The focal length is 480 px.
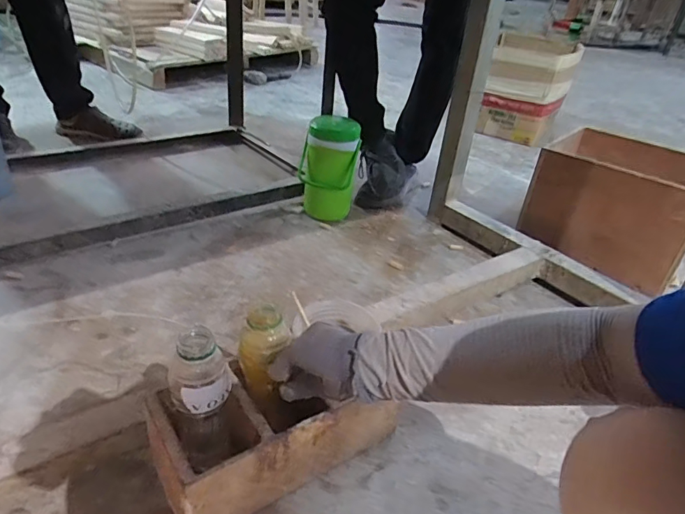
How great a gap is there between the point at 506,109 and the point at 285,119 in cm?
81.3

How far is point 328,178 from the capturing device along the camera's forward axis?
46.29 inches

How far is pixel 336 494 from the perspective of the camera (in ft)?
1.953

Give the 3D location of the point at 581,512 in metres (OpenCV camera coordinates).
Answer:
(0.135, 0.145, 0.285)

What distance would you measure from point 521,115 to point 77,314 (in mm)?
1579

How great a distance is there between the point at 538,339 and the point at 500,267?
1.923 ft

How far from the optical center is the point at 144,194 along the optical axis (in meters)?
1.177

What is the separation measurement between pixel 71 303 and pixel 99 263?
0.126 meters

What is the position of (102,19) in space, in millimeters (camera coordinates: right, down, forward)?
(-1083, -1069, 2065)

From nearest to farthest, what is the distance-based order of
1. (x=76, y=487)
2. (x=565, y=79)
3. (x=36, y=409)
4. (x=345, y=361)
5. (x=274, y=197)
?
(x=345, y=361) → (x=76, y=487) → (x=36, y=409) → (x=274, y=197) → (x=565, y=79)

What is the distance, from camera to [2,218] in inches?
40.39

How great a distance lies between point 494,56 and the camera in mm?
1739

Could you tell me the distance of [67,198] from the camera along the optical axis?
1114 millimetres

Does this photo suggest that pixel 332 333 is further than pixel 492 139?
No

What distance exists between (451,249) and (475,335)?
2.401ft

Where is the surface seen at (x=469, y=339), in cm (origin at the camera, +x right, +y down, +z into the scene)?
(10.6, 6.8, 41.0)

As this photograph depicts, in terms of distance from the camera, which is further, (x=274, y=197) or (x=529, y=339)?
(x=274, y=197)

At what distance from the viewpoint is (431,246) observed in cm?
112.4

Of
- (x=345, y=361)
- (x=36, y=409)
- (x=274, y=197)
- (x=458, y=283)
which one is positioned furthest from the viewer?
(x=274, y=197)

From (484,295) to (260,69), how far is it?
1804 millimetres

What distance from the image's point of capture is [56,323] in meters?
0.770

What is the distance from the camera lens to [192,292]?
0.887 m

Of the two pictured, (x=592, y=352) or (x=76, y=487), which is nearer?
(x=592, y=352)
